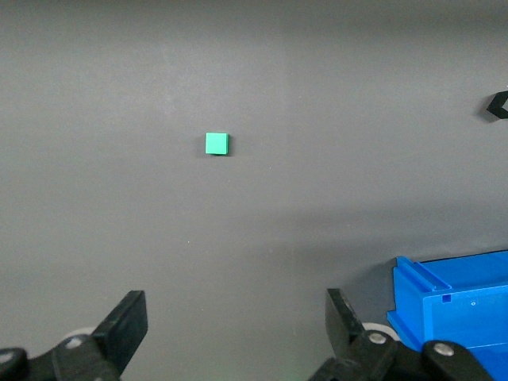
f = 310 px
- What would you say the width of the green cube near 216,143 is?
A. 0.041 metres
B. 0.021 metres
- A.
- What is the true 3D distance from the green cube near 216,143 to the empty blue bin near 452,310?
A. 0.091 metres
B. 0.578 metres
C. 0.312 metres
D. 0.169 metres
- B.
